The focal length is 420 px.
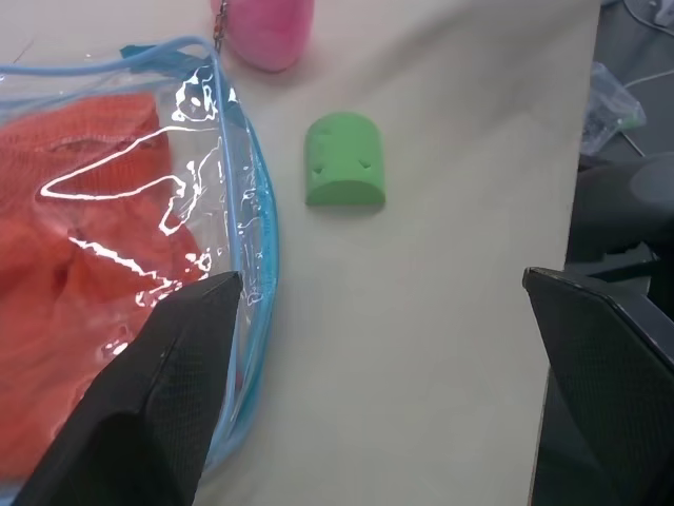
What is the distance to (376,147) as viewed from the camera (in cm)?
24.3

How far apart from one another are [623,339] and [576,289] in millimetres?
16

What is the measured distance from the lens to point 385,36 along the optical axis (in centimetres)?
30.2

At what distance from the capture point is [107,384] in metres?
0.059

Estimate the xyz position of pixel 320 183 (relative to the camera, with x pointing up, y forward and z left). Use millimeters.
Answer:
(39, 229, 8)

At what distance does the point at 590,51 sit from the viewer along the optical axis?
0.975 ft

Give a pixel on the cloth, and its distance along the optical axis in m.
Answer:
(75, 264), 0.178 m

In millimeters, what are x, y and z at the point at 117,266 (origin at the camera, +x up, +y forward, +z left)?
(-5, 179, 95)

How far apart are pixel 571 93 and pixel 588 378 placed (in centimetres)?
27.3

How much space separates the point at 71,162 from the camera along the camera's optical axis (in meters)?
0.199

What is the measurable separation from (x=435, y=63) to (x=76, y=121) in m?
0.229

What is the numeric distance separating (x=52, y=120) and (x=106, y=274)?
9.4 cm

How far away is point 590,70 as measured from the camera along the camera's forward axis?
29.1 centimetres

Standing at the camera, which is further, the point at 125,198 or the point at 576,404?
the point at 125,198

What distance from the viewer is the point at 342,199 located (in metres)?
0.238

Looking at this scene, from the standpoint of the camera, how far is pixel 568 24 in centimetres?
30.7

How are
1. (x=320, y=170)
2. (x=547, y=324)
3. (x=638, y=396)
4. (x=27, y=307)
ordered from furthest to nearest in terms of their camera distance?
(x=320, y=170), (x=27, y=307), (x=547, y=324), (x=638, y=396)
